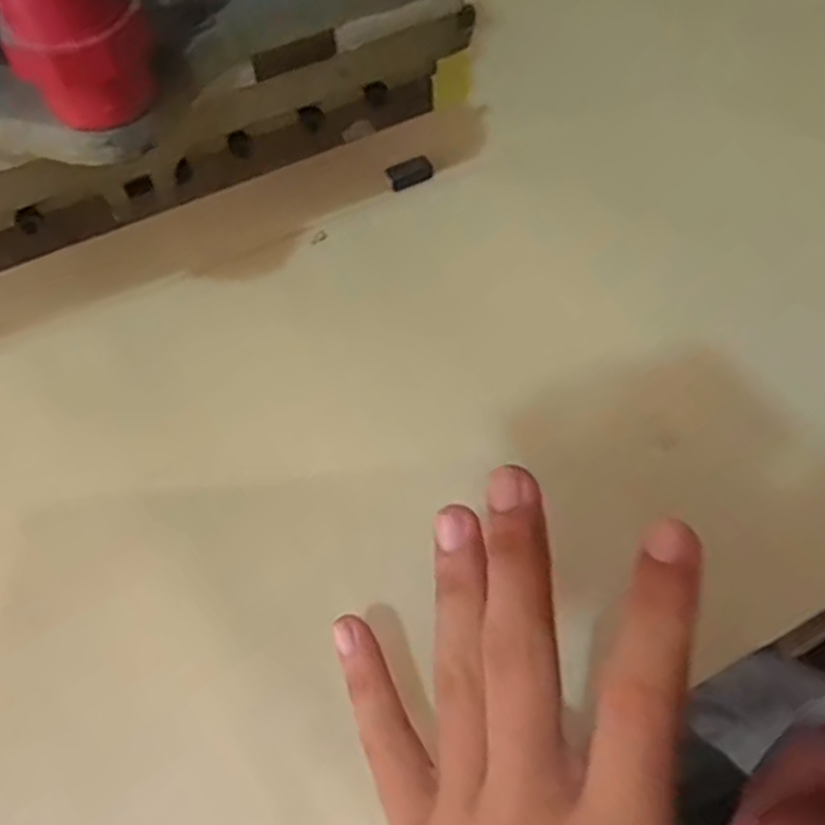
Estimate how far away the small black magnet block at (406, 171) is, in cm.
39.0
